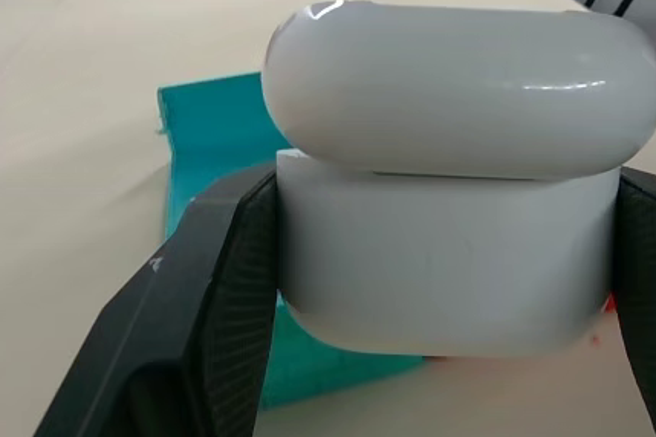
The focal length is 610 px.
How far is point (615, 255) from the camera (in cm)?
9.1
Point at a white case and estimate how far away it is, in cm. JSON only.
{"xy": [462, 188], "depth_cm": 8.3}
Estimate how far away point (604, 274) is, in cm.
8.9
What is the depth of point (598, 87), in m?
0.075
